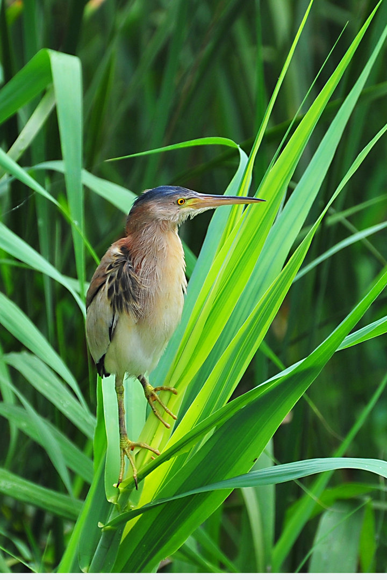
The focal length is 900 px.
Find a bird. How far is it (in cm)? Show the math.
Position in the image: (144, 297)
Opposite edges: (118, 485), (169, 186)
Size in pixels = √((169 − 118)² + (485 − 186)²) = 303 px
Actual size ≈ 24.0 cm
Distance from the camera = focal length × actual size / size in pixels = 900 × 24.0 / 303 = 71.3 cm
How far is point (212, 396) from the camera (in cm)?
62.9
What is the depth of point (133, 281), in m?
0.707
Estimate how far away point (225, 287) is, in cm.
64.9
